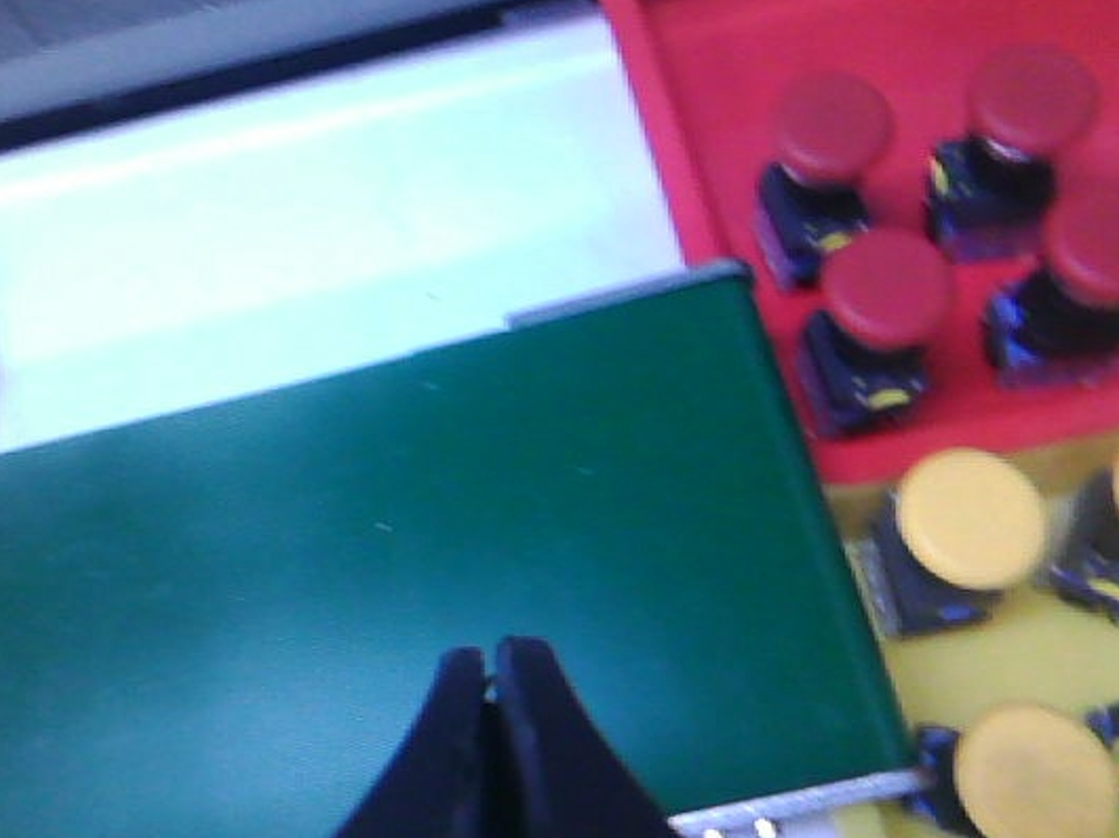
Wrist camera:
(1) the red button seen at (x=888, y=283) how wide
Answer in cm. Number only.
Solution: 3.6
